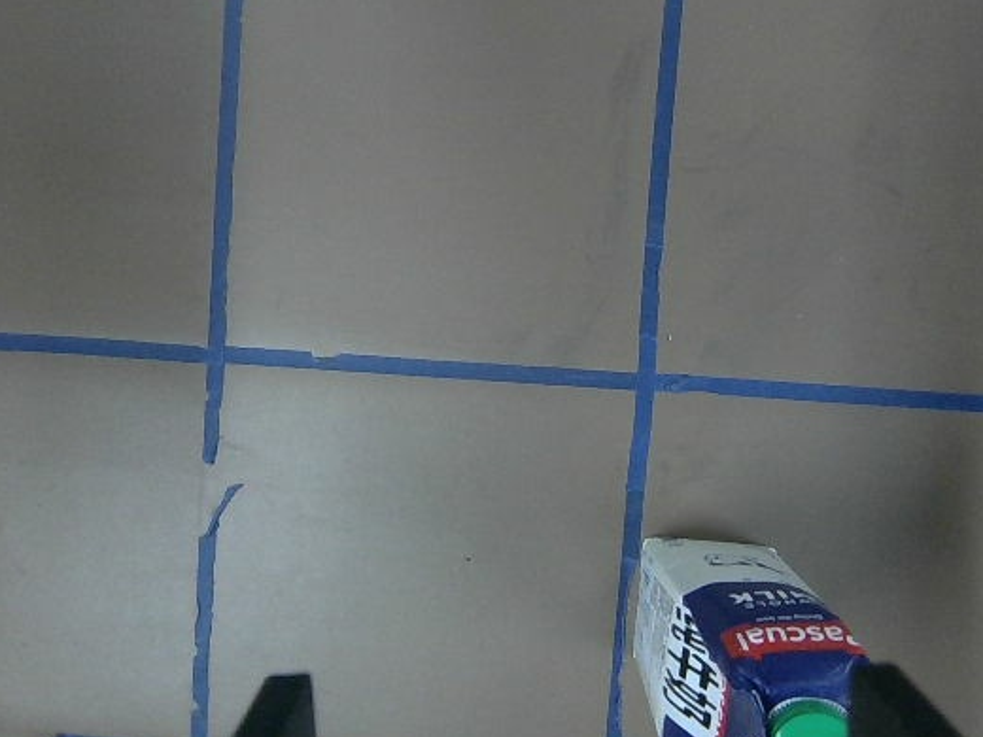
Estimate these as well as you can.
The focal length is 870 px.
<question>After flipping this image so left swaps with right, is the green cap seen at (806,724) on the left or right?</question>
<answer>Left.</answer>
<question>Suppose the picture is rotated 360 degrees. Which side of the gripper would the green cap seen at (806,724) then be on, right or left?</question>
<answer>Right.</answer>
